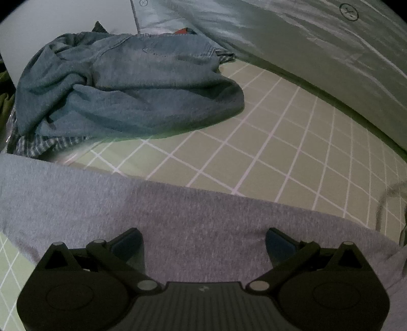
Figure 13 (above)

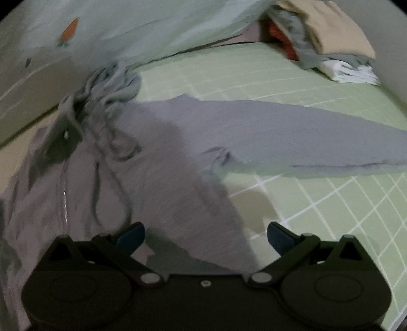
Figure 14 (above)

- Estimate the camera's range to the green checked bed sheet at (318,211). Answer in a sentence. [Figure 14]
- The green checked bed sheet at (318,211) is at a depth of 6.7 inches.
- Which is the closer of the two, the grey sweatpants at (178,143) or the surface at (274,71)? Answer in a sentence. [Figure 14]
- Measured from the camera, the closer of the grey sweatpants at (178,143) and the surface at (274,71) is the grey sweatpants at (178,143).
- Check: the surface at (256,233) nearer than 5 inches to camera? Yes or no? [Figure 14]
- No
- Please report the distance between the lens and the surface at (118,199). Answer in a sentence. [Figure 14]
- The surface at (118,199) has a depth from the camera of 7.3 inches.
